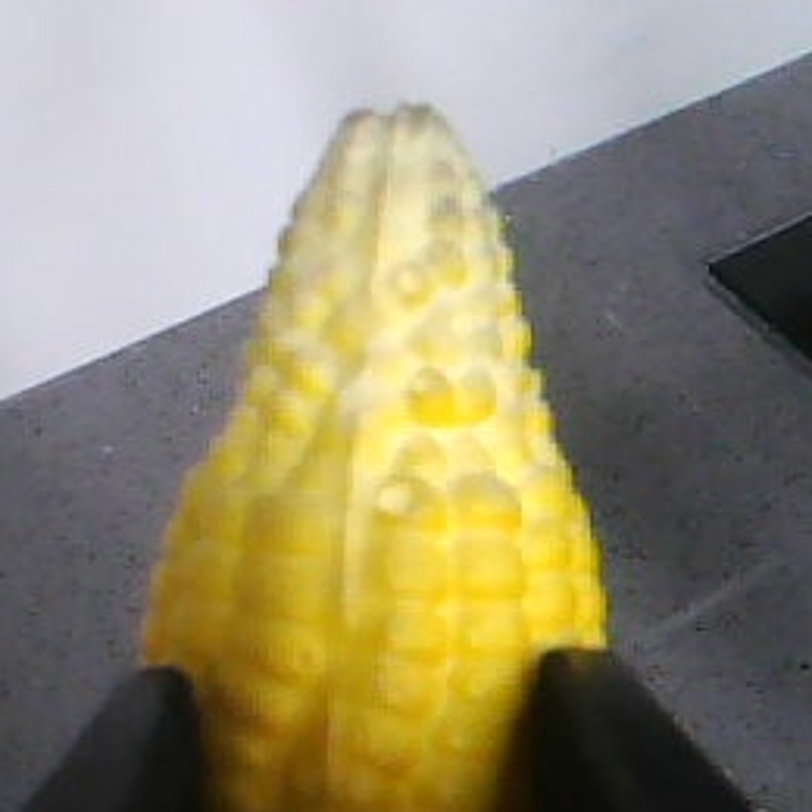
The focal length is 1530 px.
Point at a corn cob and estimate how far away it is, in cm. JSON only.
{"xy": [379, 551], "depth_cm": 10.6}
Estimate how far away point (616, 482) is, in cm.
65.5
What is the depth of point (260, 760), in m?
0.103
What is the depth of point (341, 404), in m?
0.110
